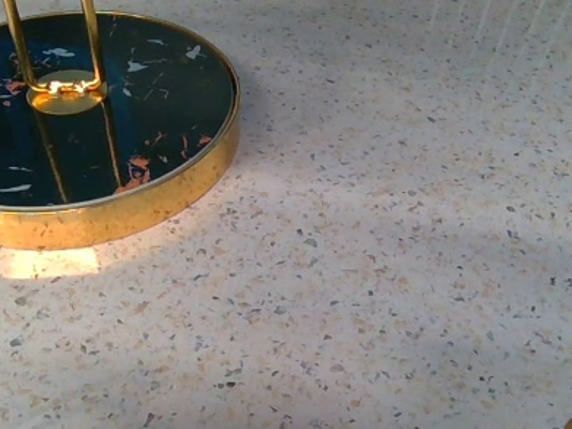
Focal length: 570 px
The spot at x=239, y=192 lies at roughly 24.6 cm from the camera.
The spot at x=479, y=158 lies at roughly 27.3 cm from the camera.
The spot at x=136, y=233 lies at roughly 22.6 cm from the camera.
